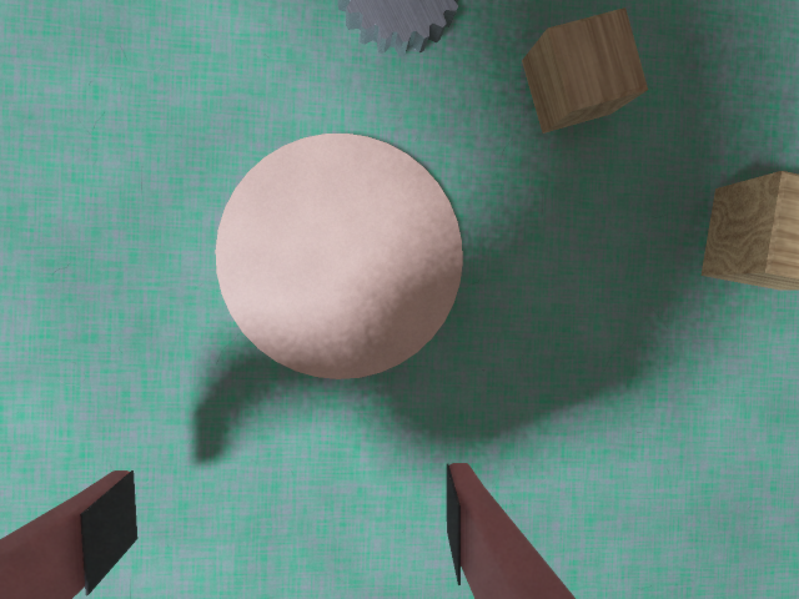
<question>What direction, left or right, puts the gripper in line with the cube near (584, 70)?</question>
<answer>Hmm, right.</answer>
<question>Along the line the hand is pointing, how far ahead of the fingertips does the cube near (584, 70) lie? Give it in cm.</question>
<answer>That'd be 3.6cm.</answer>
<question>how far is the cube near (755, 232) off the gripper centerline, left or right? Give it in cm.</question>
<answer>About 16.9cm right.</answer>
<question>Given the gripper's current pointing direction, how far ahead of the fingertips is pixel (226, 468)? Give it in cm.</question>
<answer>Around 4.4cm forward.</answer>
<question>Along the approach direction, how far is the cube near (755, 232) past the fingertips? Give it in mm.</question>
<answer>Roughly 40mm ahead of the tips.</answer>
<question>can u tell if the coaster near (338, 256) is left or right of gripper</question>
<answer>Should be right.</answer>
